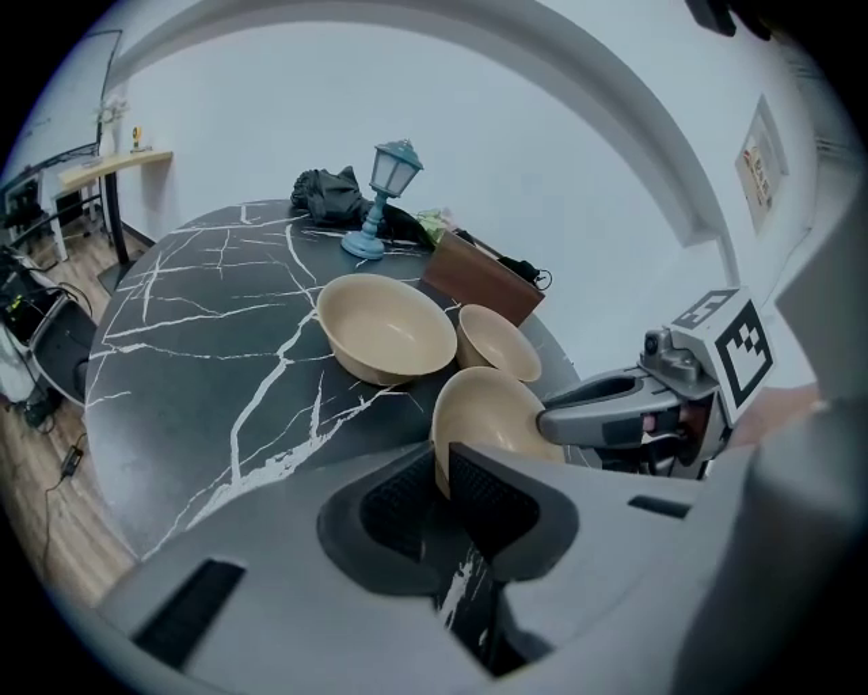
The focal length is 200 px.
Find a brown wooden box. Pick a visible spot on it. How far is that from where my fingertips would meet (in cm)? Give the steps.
Where the fingertips would meet: at (450, 438), depth ~ 11.0 cm
Brown wooden box: at (463, 272), depth ~ 32.5 cm
Ahead = object depth - fingertip depth = 32.5 - 11.0 = 21.5 cm
Right of the fingertips ~ 3.7 cm
Down from the fingertips ~ -17.3 cm
Distance = sqrt(ahead**2 + right**2 + down**2) = sqrt(21.5**2 + 3.7**2 + (-17.3)**2) = 27.8 cm
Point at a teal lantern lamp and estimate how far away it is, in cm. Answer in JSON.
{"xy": [396, 164], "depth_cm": 22.0}
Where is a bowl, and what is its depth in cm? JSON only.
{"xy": [387, 334], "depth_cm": 19.9}
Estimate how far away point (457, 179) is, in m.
0.511
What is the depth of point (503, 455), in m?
0.089
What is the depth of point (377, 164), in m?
0.225
